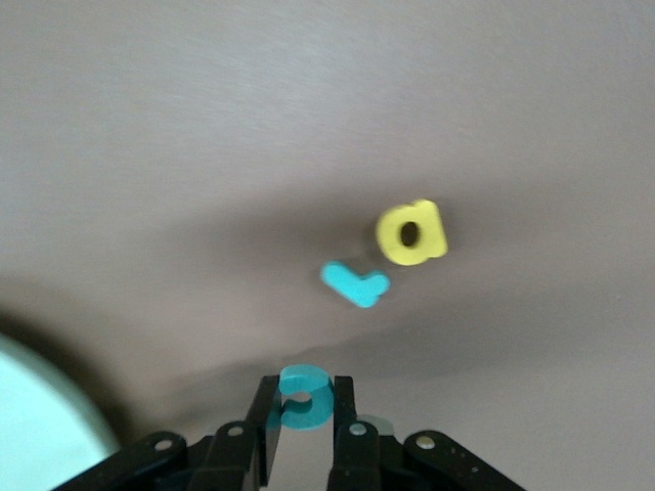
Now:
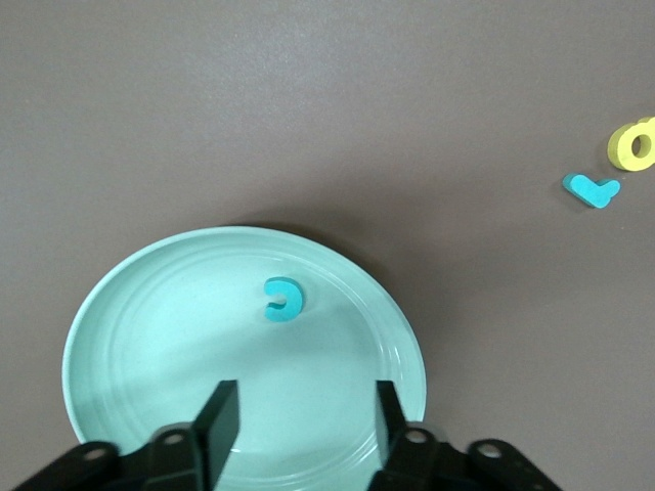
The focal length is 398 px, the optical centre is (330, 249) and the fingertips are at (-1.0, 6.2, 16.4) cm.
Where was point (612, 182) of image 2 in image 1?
[378, 277]
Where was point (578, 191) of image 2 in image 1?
[336, 285]
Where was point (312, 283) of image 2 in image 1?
out of view
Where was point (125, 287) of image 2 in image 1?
out of view
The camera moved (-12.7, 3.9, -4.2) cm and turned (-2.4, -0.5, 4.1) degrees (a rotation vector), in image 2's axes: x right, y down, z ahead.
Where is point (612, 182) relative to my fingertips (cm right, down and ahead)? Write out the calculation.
In image 1: (378, 277)
Lens distortion: small
Corrected for the turn = (378, 277) rotated by (2.4, 0.5, -4.1) degrees = (383, 257)
Parallax in x = 383 − 612 = -229 px
Pixels from centre = 383 − 330 = 53 px
Depth = (focal length × move right − pixels from centre × move ahead) ÷ parallax = (398 × (-12.7) − 53 × (-4.2)) ÷ (-229) = (-5054.6 − (-222.6)) ÷ (-229) = -4832 ÷ (-229) = 21.1 cm
Right of the camera ≈ 15.1 cm
Down from the camera ≈ -3.6 cm
Offset = (right, down, depth) − fingertips = (15.1, -3.6, 21.1) − (-1.0, 6.2, 16.4) = (16.1, -9.8, 4.7) cm
Between the fingers? no
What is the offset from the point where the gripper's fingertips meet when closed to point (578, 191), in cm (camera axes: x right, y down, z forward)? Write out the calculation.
In image 1: (336, 285)
Lens distortion: small
Corrected for the turn = (336, 285) rotated by (2.4, 0.5, -4.1) degrees = (341, 268)
Parallax in x = 341 − 578 = -237 px
Pixels from centre = 341 − 330 = 11 px
Depth = (focal length × move right − pixels from centre × move ahead) ÷ parallax = (398 × (-12.7) − 11 × (-4.2)) ÷ (-237) = (-5054.6 − (-46.2)) ÷ (-237) = -5008.4 ÷ (-237) = 21.1 cm
Right of the camera ≈ 13.3 cm
Down from the camera ≈ -3.2 cm
Offset = (right, down, depth) − fingertips = (13.3, -3.2, 21.1) − (-1.0, 6.2, 16.4) = (14.3, -9.4, 4.7) cm
Between the fingers? no
